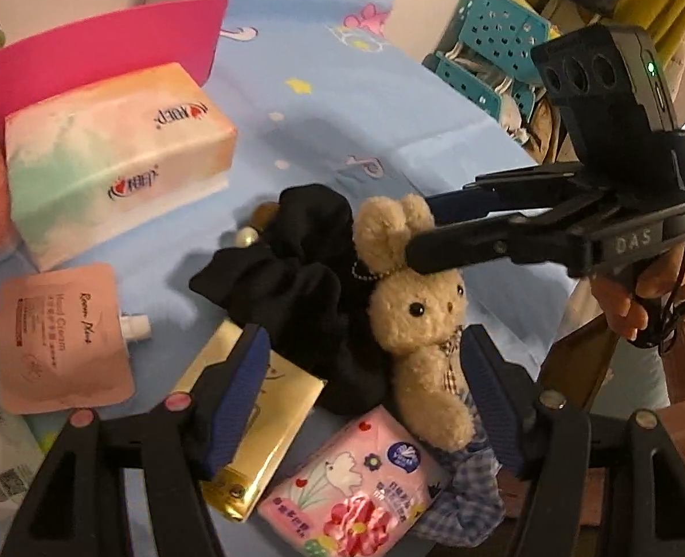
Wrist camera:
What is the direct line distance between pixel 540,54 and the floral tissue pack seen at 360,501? It's about 24.4 cm.
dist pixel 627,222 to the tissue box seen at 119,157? Just about 21.3 cm.
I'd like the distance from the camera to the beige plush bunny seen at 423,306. Roughly 14.7 cm from the viewpoint.
